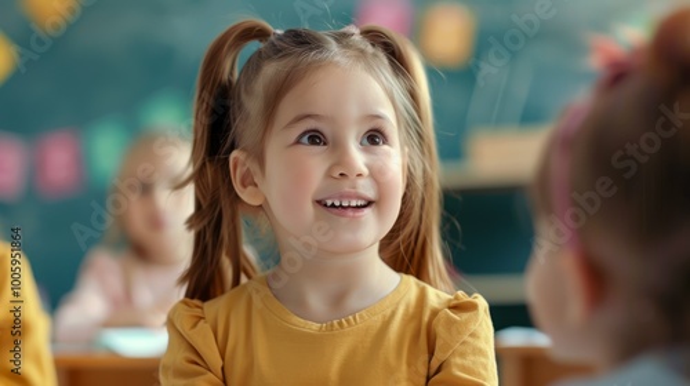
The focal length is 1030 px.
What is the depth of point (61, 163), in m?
4.984
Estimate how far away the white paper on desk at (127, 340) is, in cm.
236.3
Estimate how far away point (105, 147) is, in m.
4.961
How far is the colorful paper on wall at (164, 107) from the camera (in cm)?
493.4
